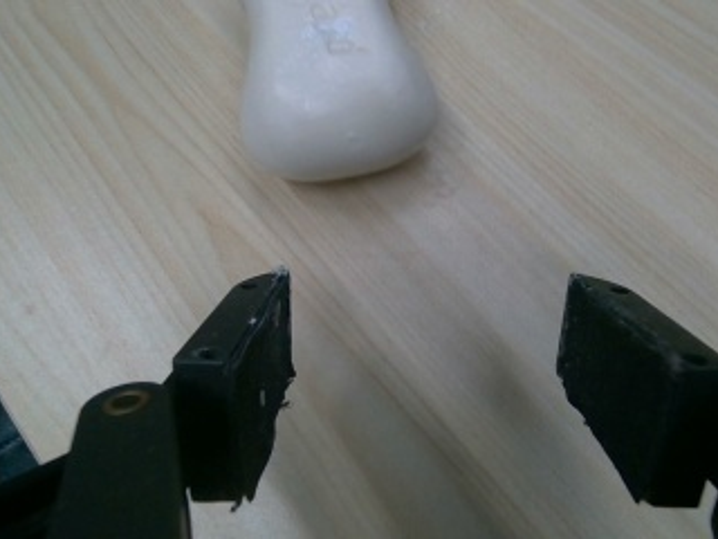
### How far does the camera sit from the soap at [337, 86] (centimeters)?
11.6 cm

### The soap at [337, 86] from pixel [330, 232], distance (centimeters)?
3.9 cm

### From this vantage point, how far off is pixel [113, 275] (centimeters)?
13.6 cm

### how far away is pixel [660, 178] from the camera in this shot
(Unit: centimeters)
13.9 cm

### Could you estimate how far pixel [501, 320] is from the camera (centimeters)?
12.8 cm

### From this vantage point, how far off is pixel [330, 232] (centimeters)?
13.7 cm

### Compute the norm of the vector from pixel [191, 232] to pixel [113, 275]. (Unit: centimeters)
2.4 cm

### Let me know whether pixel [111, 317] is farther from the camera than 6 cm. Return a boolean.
True

